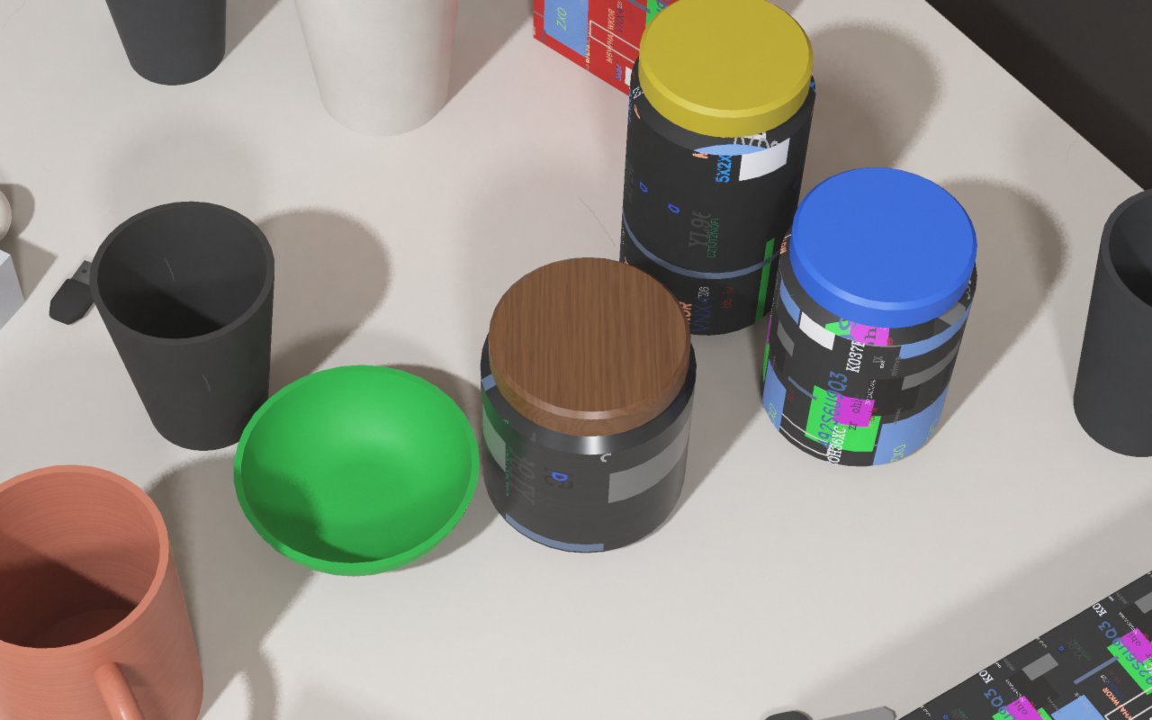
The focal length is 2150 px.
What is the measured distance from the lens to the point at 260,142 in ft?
3.224

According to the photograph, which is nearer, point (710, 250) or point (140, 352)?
point (140, 352)

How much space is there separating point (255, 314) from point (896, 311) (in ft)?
0.793

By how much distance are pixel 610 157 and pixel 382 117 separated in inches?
4.15

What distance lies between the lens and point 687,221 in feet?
2.816

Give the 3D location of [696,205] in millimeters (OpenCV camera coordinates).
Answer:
(47, -61, 849)

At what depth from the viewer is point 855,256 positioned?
2.658 ft

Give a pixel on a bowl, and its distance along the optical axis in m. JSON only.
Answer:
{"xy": [356, 470], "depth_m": 0.874}

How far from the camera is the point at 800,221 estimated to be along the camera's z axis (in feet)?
2.690

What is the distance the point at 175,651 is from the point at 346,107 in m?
0.304

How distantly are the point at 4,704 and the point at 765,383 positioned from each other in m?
0.327

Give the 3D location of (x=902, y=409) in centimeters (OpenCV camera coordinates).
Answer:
(12.9, 2.0, 84.9)

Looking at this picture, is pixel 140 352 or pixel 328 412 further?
pixel 328 412

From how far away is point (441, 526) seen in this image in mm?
846

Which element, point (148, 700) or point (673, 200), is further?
point (673, 200)

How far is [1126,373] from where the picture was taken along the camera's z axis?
844 millimetres

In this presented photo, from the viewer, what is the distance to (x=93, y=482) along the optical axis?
76.0 cm

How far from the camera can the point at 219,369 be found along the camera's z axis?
82.9 centimetres
